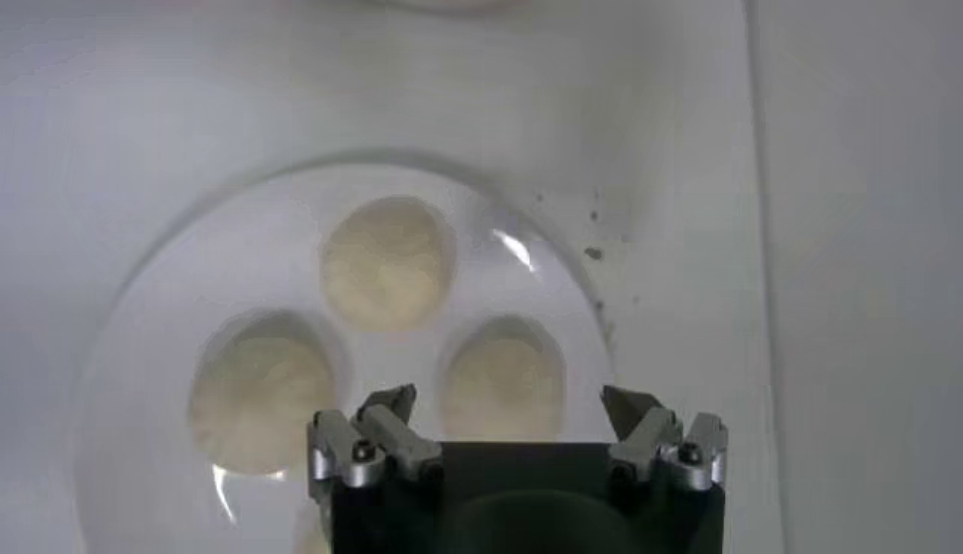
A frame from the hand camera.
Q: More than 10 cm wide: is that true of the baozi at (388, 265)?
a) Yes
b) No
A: b)
